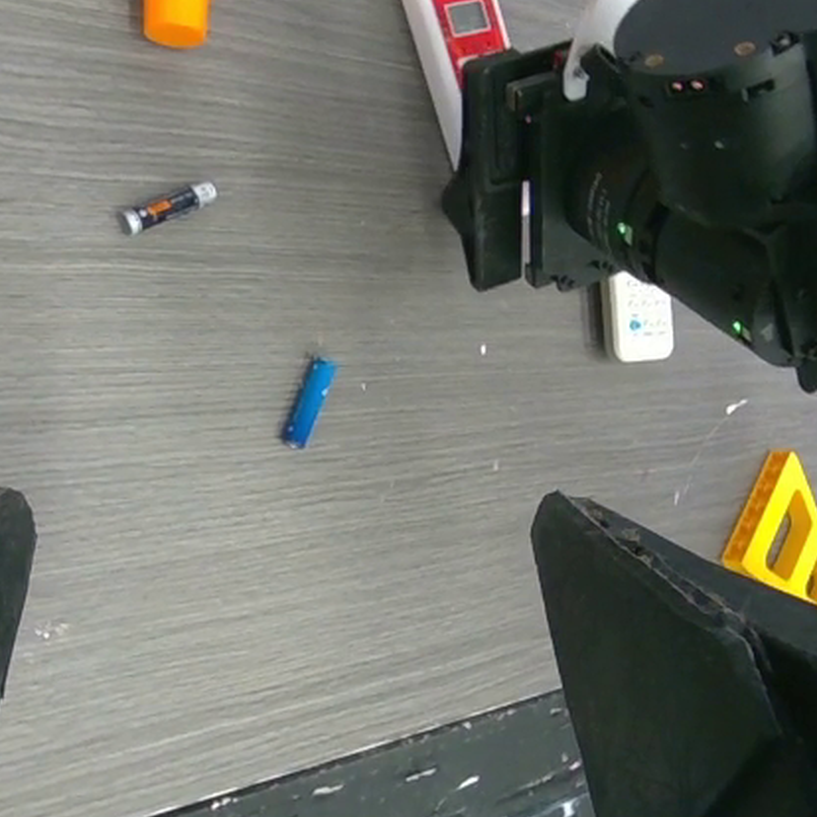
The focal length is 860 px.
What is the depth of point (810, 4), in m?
0.201
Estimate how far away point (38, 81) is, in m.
0.329
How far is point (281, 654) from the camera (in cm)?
38.1
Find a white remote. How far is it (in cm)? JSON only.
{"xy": [636, 304], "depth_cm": 48.6}
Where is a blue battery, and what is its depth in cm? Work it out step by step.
Location: (322, 370)
Edges: (291, 447), (326, 359)
Size in the image = sqrt((326 - 291)^2 + (447 - 359)^2) = 95 px
Physical size: about 4.3 cm
Distance from the camera = focal length * physical size / size in the image = 860 * 4.3 / 95 = 38.9 cm
